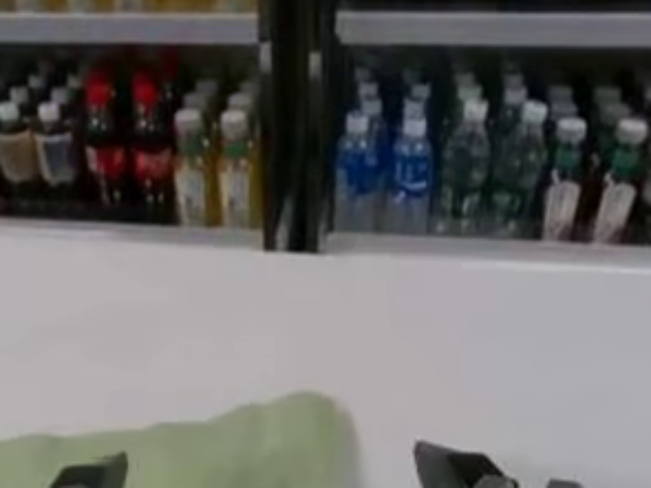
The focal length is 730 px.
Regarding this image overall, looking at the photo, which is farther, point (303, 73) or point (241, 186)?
point (241, 186)

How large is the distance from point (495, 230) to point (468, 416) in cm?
85.7

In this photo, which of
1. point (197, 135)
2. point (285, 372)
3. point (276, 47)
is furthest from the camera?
point (197, 135)

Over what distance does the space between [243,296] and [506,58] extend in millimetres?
978

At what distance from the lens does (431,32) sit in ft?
3.216

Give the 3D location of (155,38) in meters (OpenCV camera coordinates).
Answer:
(-0.237, -0.282, 1.020)

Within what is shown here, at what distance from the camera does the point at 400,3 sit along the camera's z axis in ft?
3.269

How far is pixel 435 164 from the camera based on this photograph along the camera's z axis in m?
1.104

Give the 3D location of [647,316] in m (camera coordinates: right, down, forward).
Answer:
(0.142, 0.033, 0.337)

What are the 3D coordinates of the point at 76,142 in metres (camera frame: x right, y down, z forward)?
(-0.386, -0.156, 1.113)

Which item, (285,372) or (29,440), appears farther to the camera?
(285,372)

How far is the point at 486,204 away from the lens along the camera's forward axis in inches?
43.57

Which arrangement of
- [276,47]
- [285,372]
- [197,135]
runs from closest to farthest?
[285,372]
[276,47]
[197,135]

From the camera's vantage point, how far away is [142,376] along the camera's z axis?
0.964ft

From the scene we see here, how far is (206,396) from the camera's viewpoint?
0.940 feet

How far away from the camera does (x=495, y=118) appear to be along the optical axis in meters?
1.128

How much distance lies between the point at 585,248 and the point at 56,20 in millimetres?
817

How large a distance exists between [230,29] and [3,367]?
2.570ft

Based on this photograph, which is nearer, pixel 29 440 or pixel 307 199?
pixel 29 440

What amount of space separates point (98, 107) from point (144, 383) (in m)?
0.882

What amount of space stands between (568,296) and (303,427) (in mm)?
149

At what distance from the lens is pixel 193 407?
0.280 metres

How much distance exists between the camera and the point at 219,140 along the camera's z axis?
44.16 inches
